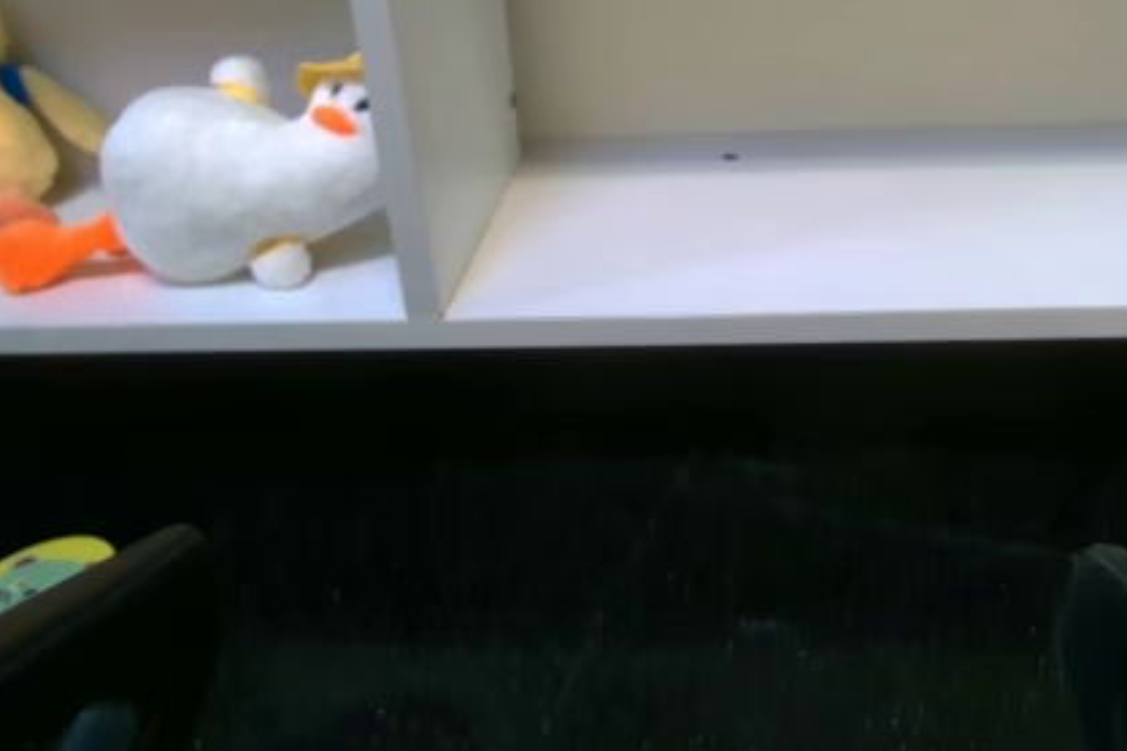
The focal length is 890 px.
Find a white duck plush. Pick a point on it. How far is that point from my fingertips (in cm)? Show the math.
Where the fingertips would meet: at (650, 542), depth: about 9.8 cm
White duck plush: at (233, 179), depth: about 32.4 cm
Forward = object depth - fingertip depth = 32.4 - 9.8 = 22.6 cm
Right of the fingertips: about -15.2 cm
Down from the fingertips: about -6.6 cm
Total distance = sqrt(forward^2 + right^2 + down^2) = sqrt(22.6^2 + (-15.2)^2 + (-6.6)^2) = 28.0 cm
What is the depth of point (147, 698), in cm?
8.5
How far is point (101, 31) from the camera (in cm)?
45.0
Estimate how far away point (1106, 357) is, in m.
0.357
